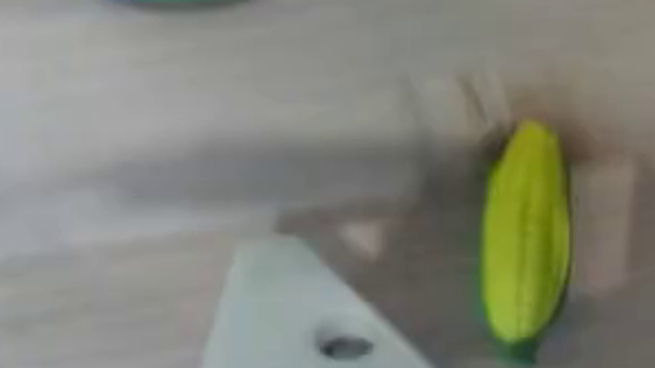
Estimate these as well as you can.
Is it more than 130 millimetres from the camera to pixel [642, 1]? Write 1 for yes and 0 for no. 1
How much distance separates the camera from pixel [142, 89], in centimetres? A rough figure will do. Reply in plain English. Along the camera's viewing axis, pixel [142, 89] is 32 centimetres out.
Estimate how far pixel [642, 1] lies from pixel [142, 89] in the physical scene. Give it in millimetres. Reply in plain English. Measured in 3D, the distance from pixel [142, 89] to pixel [642, 1] is 207 millimetres.
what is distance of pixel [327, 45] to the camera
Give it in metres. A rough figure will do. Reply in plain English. Pixel [327, 45] sits 0.32 metres from the camera.
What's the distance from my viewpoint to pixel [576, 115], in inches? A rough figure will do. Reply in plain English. In this image, the depth of pixel [576, 115] is roughly 13 inches.
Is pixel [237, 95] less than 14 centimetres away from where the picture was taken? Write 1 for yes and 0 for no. 0
